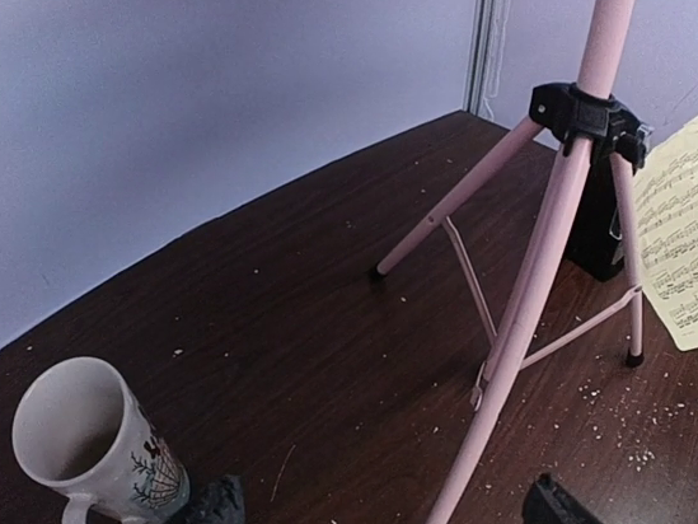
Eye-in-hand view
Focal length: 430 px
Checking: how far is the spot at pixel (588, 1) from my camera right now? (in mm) 600 mm
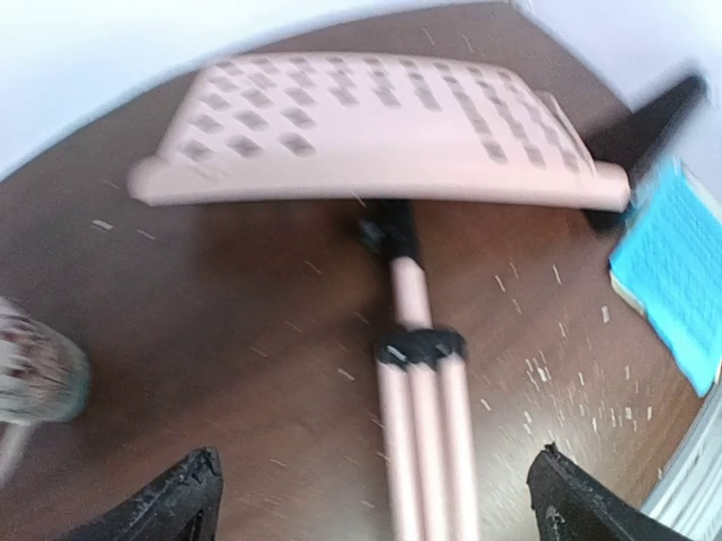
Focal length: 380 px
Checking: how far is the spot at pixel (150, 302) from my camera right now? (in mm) 287 mm
